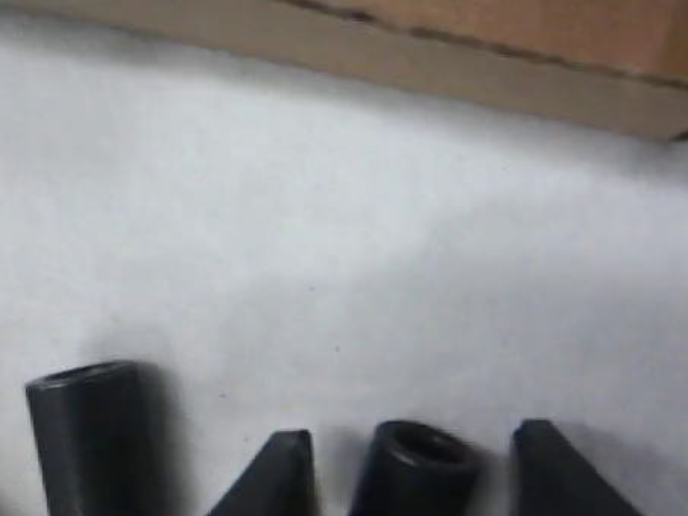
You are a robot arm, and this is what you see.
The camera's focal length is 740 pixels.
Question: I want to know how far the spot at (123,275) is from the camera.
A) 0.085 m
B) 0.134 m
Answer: B

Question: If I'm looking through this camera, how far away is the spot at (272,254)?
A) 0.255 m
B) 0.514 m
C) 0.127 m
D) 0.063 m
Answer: C

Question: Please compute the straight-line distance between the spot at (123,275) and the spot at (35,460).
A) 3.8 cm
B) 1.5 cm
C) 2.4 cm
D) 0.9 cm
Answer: A

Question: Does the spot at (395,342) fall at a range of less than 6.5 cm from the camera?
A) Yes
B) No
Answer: B

